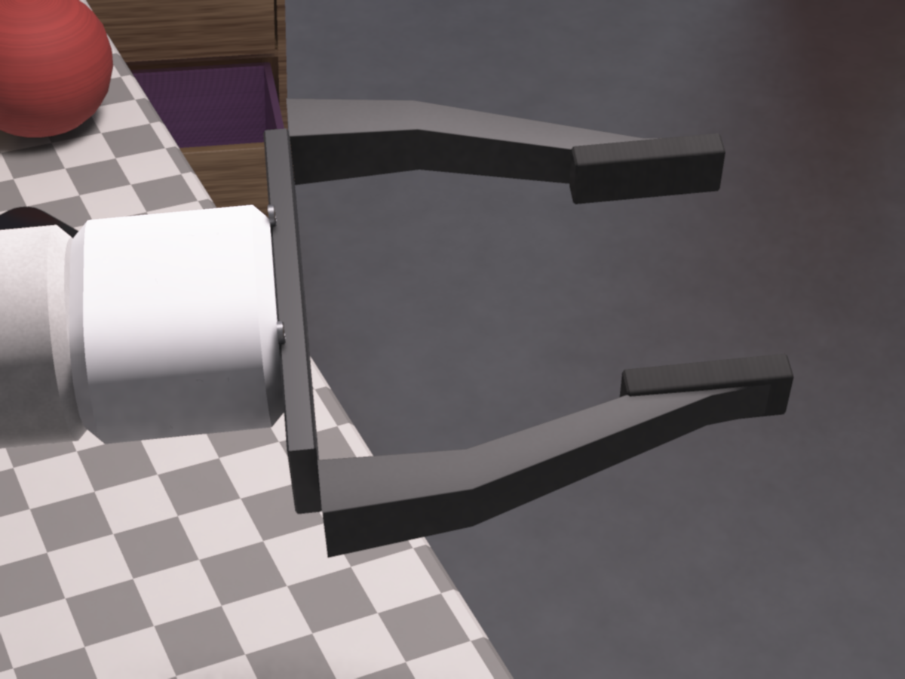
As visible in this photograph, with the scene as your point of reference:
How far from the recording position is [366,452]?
0.600 m

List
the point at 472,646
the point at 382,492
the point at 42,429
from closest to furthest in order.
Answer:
1. the point at 382,492
2. the point at 42,429
3. the point at 472,646

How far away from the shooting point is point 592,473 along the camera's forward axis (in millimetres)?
375

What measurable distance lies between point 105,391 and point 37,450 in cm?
23.4

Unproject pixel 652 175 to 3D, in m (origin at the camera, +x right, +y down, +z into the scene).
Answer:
(0.047, -0.039, 0.421)

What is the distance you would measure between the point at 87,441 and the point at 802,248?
1.778 metres

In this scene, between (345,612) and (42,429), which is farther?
(345,612)

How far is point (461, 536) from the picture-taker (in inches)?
72.49

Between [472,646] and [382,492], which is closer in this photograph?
[382,492]

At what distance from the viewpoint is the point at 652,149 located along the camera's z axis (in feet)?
1.372

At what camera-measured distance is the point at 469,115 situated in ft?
1.399

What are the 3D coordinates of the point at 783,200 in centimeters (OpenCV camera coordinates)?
(43.9, -18.5, 236.3)

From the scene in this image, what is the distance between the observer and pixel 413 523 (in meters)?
0.363

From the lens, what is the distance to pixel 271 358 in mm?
375

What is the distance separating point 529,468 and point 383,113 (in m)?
0.108

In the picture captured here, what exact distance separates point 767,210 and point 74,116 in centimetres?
171.5

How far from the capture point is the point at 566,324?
83.92 inches

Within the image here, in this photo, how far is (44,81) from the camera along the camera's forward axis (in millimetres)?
711

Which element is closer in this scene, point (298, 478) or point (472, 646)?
point (298, 478)

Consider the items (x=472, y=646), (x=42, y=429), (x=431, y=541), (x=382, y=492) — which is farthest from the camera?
(x=431, y=541)

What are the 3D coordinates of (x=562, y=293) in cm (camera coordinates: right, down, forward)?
(13.5, -5.7, 218.2)

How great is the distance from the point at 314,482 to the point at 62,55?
393 millimetres

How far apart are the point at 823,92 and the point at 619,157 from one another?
2.255 metres
